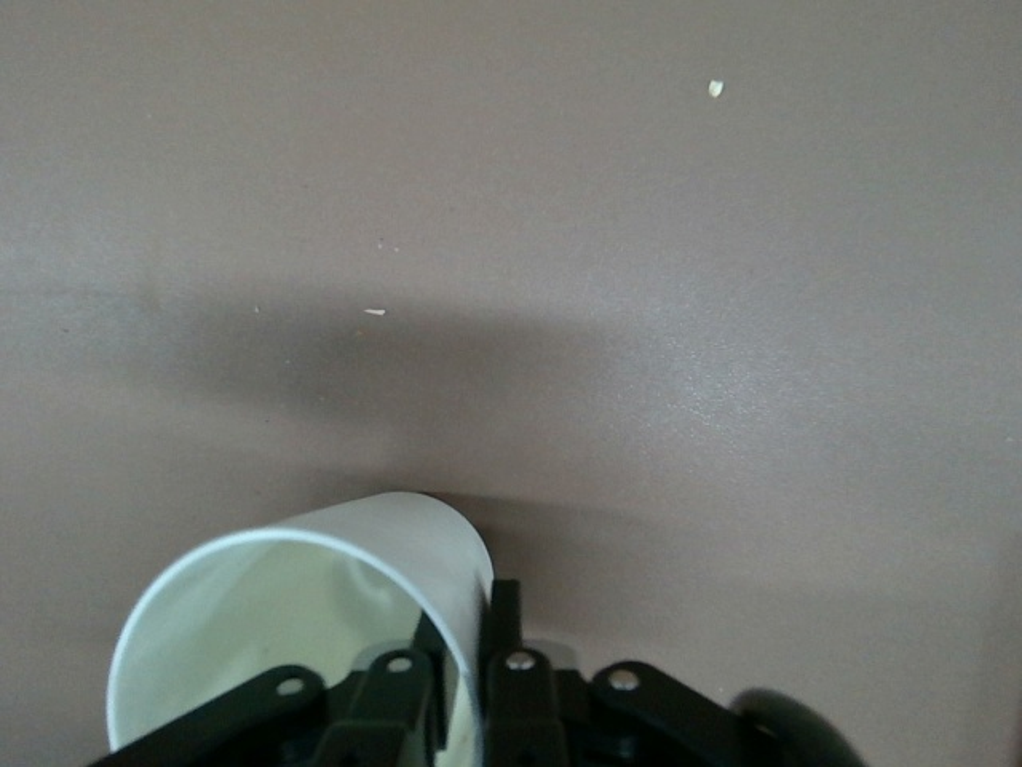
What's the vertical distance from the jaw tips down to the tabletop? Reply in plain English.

To bring its tips level with the tabletop, the hand must descend 3.1 cm.

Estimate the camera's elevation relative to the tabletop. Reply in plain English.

The lens's height over the tabletop is 19.2 cm.

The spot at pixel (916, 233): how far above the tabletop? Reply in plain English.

Measured up from the tabletop, the spot at pixel (916, 233) is at 0.0 cm.

